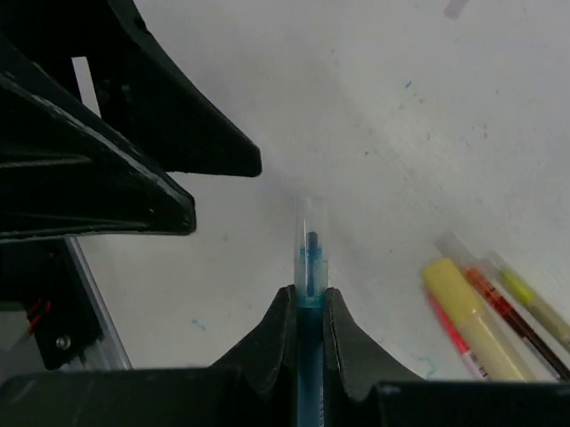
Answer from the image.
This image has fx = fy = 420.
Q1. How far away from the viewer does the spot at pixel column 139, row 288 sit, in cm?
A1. About 40.8 centimeters

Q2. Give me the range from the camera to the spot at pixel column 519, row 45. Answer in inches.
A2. About 11.6 inches

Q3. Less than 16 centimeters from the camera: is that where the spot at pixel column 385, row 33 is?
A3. No

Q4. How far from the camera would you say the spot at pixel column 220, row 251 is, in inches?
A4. About 14.8 inches

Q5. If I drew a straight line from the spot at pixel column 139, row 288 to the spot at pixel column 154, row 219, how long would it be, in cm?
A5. About 30.1 centimeters

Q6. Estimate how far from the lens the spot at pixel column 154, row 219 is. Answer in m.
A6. About 0.132 meters

